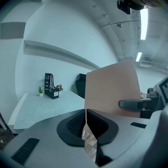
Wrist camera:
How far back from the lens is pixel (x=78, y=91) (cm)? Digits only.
105.3
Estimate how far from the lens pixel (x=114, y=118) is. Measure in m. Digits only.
0.058
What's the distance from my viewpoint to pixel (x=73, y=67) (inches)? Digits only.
41.7
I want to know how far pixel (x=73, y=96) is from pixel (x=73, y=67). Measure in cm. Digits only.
63.4
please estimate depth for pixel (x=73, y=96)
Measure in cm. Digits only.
78.0
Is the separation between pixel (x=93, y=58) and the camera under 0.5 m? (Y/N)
N.
